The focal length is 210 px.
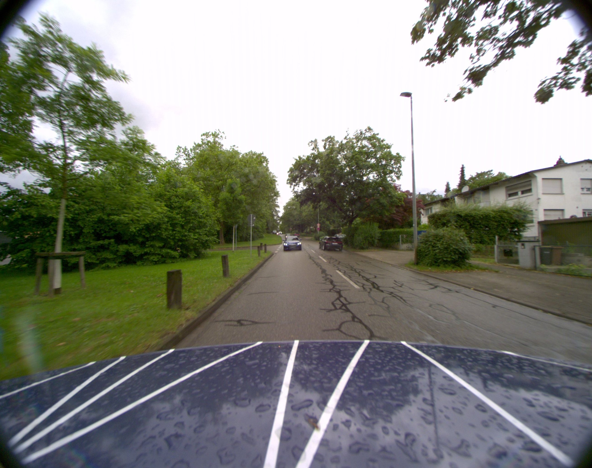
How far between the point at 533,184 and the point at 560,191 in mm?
2160

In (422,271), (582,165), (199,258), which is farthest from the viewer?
(582,165)

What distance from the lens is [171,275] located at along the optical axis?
8.57 meters

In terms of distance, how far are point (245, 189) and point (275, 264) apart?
23435 millimetres

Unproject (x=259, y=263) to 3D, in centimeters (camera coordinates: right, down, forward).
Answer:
(-209, 149, 1149)

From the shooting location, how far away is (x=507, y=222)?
1338cm

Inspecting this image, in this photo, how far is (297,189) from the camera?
73.2 ft

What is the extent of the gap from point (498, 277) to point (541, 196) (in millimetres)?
15458

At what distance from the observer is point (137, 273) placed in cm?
932

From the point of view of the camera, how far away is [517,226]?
13571 millimetres

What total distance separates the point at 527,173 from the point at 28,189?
33.2m

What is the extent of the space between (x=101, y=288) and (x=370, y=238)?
1850cm

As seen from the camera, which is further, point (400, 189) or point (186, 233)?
point (400, 189)

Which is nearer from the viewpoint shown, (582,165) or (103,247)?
(103,247)

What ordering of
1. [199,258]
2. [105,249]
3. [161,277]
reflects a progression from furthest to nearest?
1. [199,258]
2. [105,249]
3. [161,277]

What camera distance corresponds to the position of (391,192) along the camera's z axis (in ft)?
62.3

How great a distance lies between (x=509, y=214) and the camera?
1331 cm

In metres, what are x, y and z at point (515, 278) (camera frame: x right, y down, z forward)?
(8.21, 1.60, 7.81)

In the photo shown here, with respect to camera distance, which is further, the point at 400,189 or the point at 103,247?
the point at 400,189

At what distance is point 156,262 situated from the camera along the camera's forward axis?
42.7 feet

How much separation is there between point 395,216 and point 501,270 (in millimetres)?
14101

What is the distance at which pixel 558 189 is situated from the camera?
16.9 m

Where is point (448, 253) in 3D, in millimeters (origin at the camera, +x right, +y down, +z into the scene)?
(6548, 759, 8997)
